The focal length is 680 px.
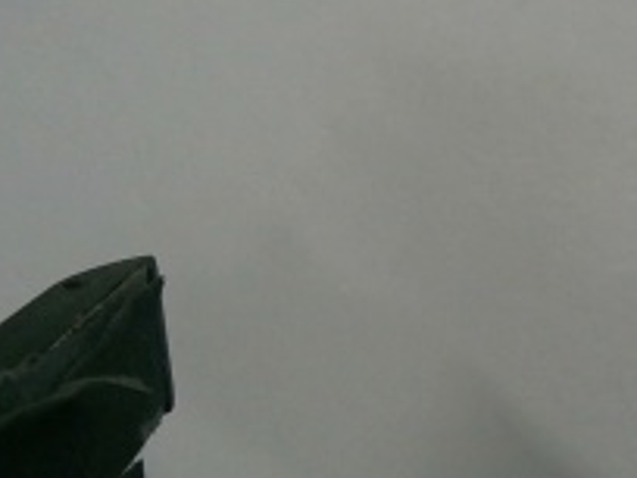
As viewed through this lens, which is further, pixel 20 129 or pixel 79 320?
pixel 20 129

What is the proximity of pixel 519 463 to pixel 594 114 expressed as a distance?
0.099m

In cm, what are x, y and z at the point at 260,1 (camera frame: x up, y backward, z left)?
(7.3, -21.6, 1.7)

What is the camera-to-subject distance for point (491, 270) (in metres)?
0.163

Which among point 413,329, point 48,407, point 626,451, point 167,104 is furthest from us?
point 167,104

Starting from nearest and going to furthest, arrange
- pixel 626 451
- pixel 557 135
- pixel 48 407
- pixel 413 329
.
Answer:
pixel 48 407 → pixel 626 451 → pixel 413 329 → pixel 557 135

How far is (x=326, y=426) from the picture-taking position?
0.492 ft

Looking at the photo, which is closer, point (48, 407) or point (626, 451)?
point (48, 407)

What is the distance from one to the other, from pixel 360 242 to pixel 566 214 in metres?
0.053

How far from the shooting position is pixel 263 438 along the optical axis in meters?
0.151

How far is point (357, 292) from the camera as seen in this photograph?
0.540 feet

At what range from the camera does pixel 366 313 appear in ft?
0.530

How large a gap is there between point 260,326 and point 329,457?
0.035 metres

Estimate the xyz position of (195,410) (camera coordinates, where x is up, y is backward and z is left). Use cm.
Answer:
(-3.8, -15.6, 2.6)

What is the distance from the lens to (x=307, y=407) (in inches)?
6.01

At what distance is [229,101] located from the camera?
0.198 m

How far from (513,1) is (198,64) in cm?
9.8

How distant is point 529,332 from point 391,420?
3.8cm

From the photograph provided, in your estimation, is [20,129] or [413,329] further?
[20,129]

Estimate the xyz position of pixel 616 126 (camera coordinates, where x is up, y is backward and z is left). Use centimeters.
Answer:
(3.1, -17.9, -8.3)

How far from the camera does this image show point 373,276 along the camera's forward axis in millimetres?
166

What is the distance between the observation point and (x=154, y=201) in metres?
0.185

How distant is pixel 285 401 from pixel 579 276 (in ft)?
0.248
